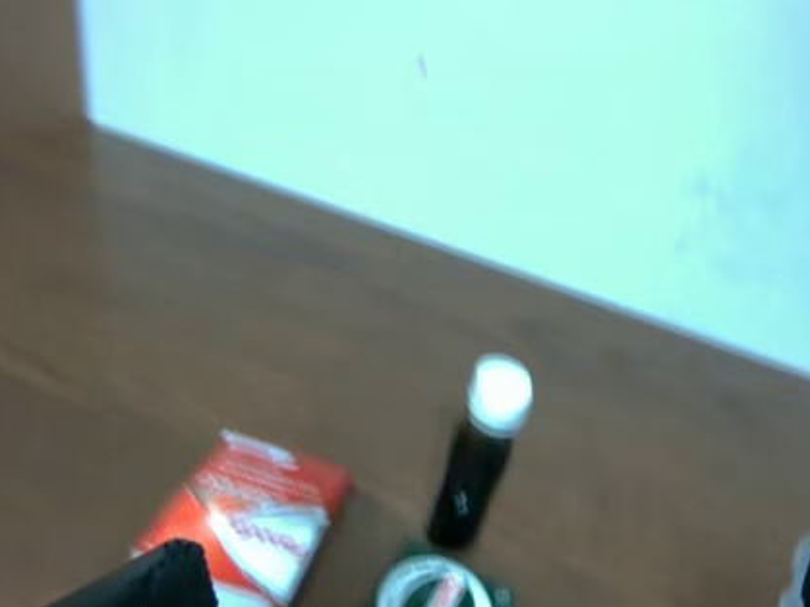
To align with the gripper, the red Panadol box at [254, 505] must be shifted in the image frame to the right.
The horizontal direction the red Panadol box at [254, 505] must move in the image to reach the small dark bottle is right.
The red Panadol box at [254, 505] is the target; the vertical direction the small dark bottle needs to travel in the image is down.
